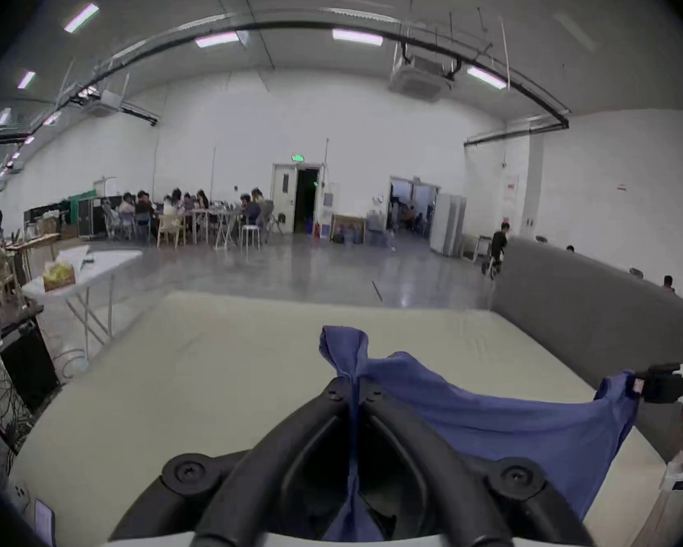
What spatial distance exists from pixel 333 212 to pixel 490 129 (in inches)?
258.40

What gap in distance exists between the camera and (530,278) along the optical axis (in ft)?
3.328

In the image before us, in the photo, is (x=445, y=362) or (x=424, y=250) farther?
(x=424, y=250)

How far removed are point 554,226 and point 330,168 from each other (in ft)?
23.941

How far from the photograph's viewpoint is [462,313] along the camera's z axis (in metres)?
1.246

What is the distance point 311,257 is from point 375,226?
2.842 meters

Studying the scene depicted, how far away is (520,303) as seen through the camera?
1.073 metres

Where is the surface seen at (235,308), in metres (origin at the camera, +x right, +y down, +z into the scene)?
(-0.512, 0.165, 1.047)

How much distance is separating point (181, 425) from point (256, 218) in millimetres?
4917

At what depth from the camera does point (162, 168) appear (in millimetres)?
5826

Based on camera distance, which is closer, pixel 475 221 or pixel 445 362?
pixel 445 362

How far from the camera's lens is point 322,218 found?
22.312ft

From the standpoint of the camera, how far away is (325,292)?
2765 millimetres

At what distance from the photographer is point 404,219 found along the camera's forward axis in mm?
7718

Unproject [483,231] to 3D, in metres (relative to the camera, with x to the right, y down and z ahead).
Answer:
(5.119, -1.558, 7.344)

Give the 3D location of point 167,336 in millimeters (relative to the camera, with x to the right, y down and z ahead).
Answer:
(-681, 239, 731)

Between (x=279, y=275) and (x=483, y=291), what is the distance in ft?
11.106

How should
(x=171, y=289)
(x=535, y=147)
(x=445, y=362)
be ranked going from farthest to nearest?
(x=535, y=147)
(x=171, y=289)
(x=445, y=362)

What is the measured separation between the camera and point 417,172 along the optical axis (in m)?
6.718

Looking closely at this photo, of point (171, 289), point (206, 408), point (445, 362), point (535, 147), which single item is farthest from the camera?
point (535, 147)

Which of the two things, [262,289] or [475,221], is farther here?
[475,221]

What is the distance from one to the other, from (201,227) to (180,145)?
3608mm

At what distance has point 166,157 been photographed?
5734 mm
